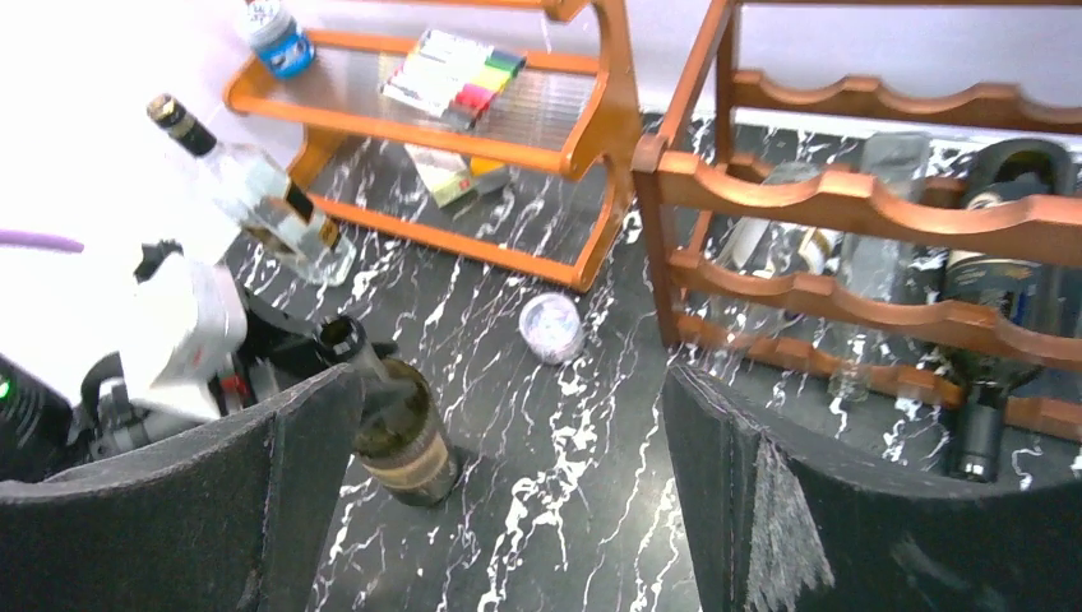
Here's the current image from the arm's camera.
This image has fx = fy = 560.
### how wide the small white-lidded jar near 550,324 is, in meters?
0.056 m

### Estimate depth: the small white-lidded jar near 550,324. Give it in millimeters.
551 mm

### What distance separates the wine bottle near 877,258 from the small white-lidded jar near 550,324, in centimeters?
30.9 cm

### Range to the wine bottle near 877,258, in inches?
19.8 in

